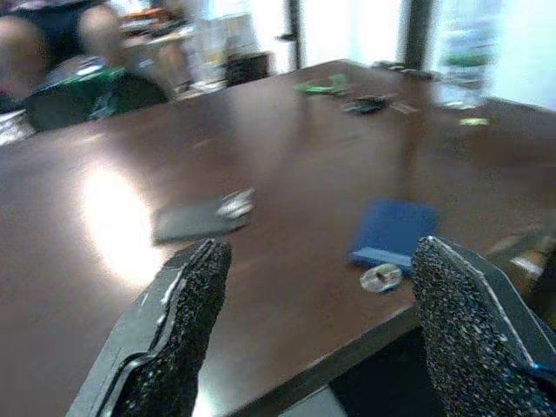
<question>Does the point at (465,292) or the point at (89,233) sit farther from the camera?</question>
<answer>point at (89,233)</answer>
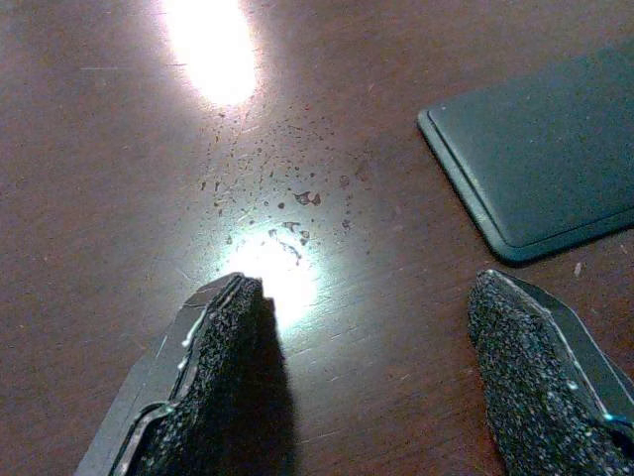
<question>Does the point at (511,139) or the point at (240,310) sit farther from the camera?</question>
<answer>point at (511,139)</answer>
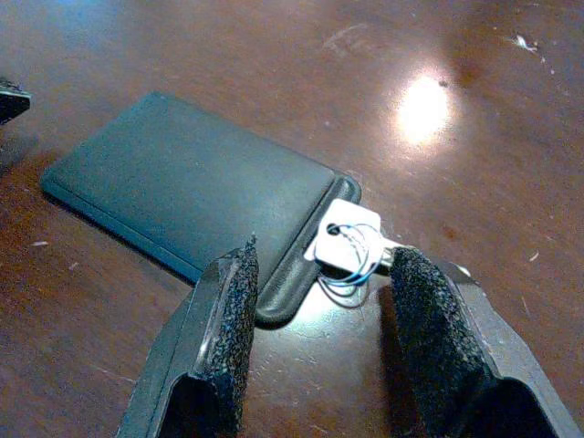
<question>Does the point at (394,177) or the point at (307,67) sit farther from the camera?</question>
<answer>point at (307,67)</answer>
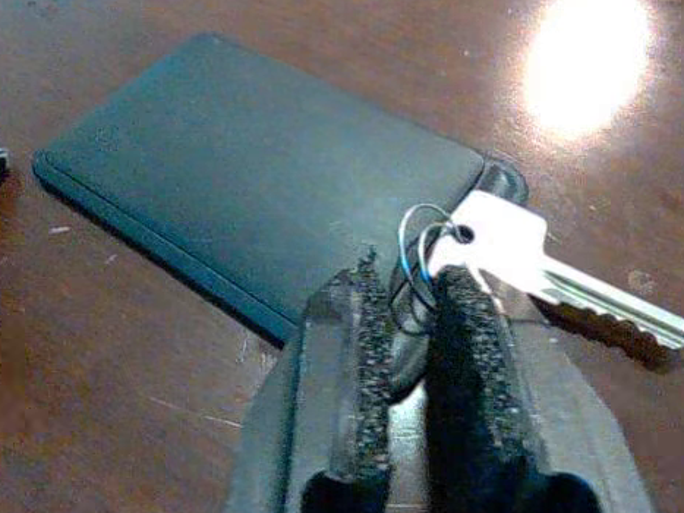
<question>Does the point at (3,56) or the point at (71,214) sit farther from the camera?</question>
<answer>point at (3,56)</answer>
